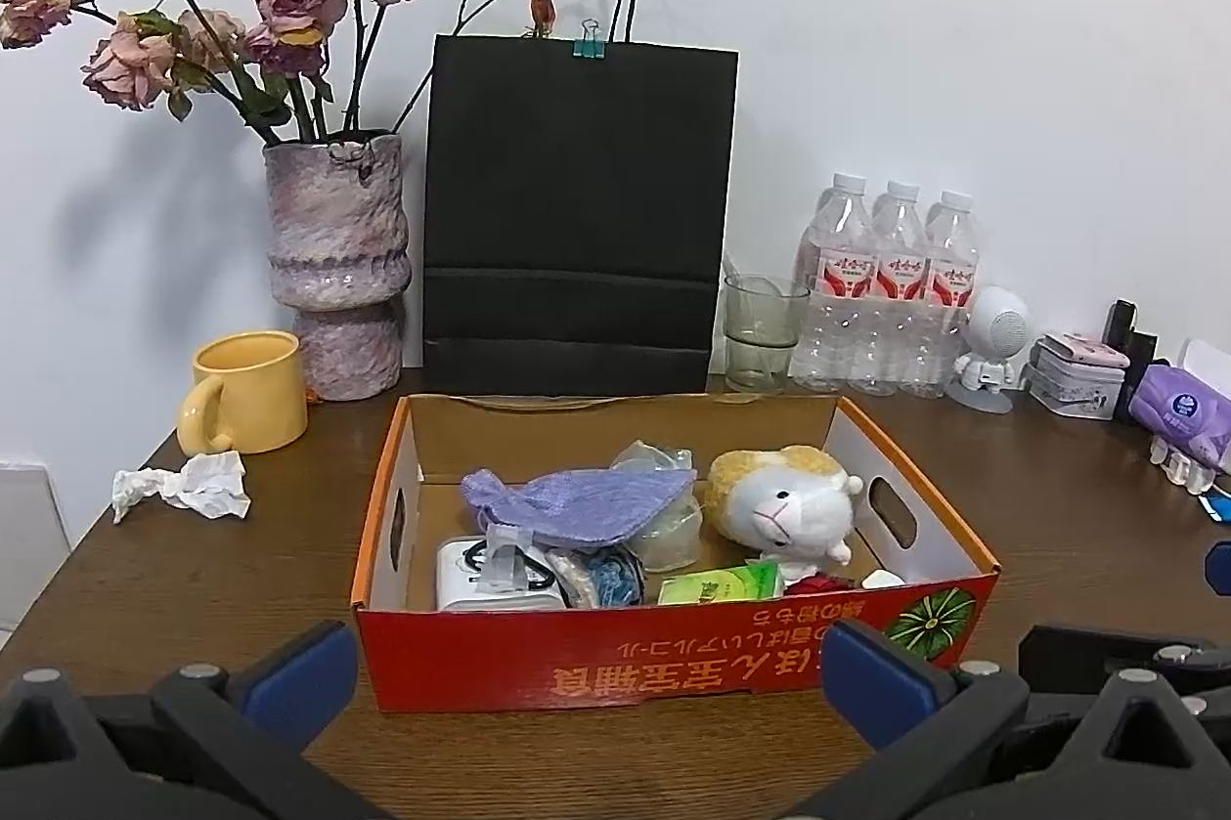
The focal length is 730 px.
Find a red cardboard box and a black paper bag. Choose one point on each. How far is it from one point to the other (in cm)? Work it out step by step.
Red cardboard box: pixel (428, 658), depth: about 31.8 cm
Black paper bag: pixel (575, 177), depth: about 57.9 cm
Offset in the image plane: about 32.5 cm
Depth offset = 57.9 - 31.8 = 26.1 cm
Straight-line distance = sqrt(offset in the image plane^2 + depth offset^2) = sqrt(32.5^2 + 26.1^2) = 41.7 cm
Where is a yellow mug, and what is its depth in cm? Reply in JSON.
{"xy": [243, 403], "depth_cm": 53.9}
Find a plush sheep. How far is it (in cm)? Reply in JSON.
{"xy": [781, 503], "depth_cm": 40.0}
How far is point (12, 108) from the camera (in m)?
0.584
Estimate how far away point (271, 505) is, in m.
0.498
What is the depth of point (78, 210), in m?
0.653
